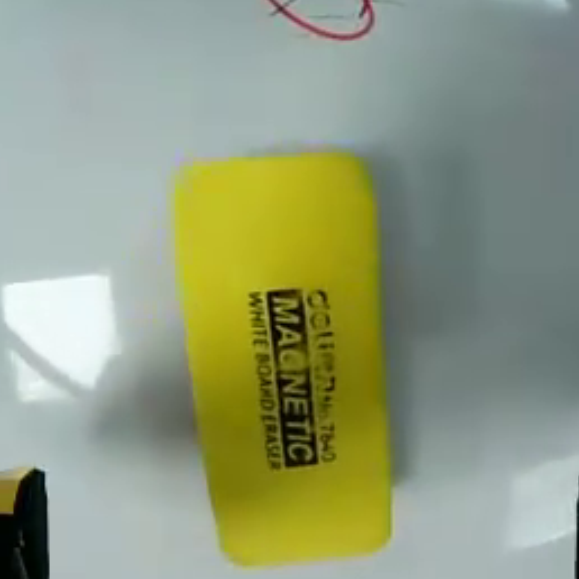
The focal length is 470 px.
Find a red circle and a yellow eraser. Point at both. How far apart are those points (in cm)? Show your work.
Red circle: pixel (369, 7), depth ≈ 13.5 cm
Yellow eraser: pixel (279, 236), depth ≈ 11.0 cm
Gap across the image ≈ 8.2 cm
Depth gap = 13.5 − 11.0 = 2.5 cm
Distance = √(gap across the image² + depth gap²) = √(8.2² + 2.5²) = 8.6 cm
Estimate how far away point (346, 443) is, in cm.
11.5
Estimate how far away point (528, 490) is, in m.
0.15
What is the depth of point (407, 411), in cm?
14.4
